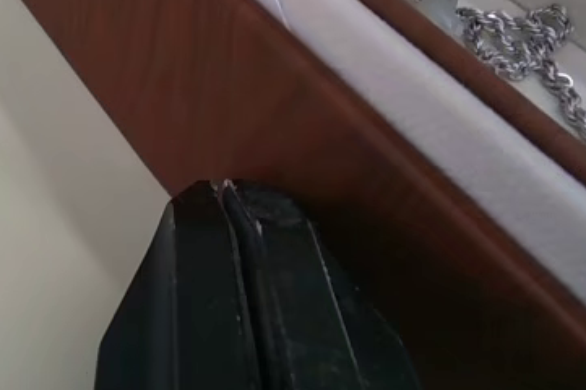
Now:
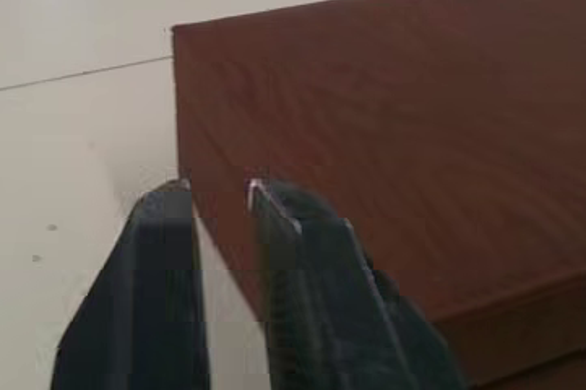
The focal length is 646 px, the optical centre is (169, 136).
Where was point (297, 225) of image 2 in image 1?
on the gripper
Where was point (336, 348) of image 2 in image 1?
on the gripper
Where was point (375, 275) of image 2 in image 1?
on the gripper
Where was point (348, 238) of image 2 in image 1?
on the gripper
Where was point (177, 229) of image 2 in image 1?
on the gripper
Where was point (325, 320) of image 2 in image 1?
on the gripper
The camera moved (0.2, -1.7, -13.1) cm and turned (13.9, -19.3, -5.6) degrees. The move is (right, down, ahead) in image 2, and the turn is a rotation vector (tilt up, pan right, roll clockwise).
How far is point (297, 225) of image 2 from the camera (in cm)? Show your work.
Same point in image 1: it moves with the camera, so can't triangulate
Depth by eye ≈ 7.6 cm
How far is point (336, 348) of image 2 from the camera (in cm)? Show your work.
Same point in image 1: it moves with the camera, so can't triangulate
Depth by eye ≈ 6.2 cm
